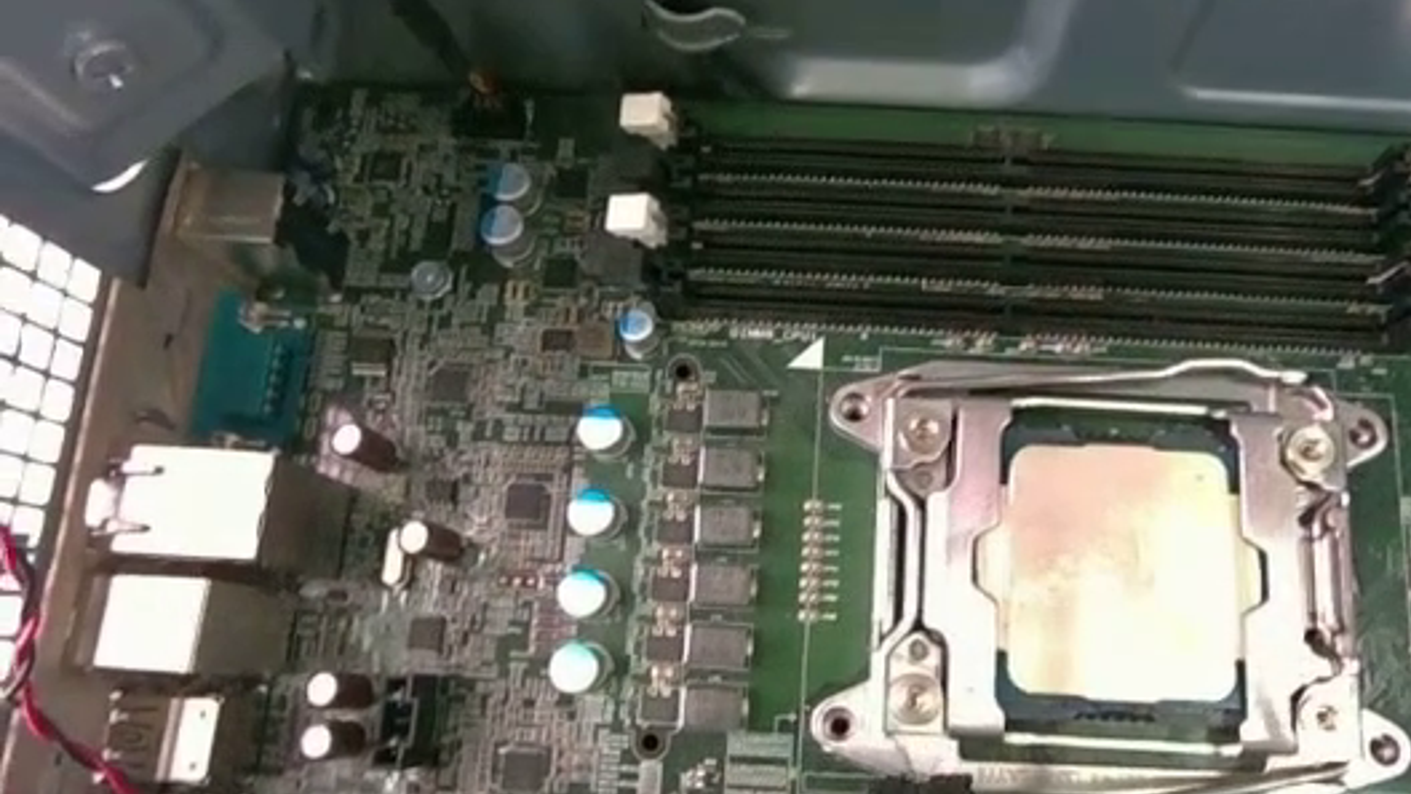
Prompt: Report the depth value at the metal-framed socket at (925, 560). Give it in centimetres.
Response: Approximately 18.4 cm.

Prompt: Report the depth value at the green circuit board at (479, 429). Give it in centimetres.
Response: Approximately 19.4 cm.

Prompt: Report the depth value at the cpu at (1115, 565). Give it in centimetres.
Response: Approximately 18.1 cm.

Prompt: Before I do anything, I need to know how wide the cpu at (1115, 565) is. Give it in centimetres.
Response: My estimate is 4.7 cm.

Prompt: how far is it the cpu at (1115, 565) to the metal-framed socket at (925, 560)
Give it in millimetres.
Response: Somewhere around 32 mm.

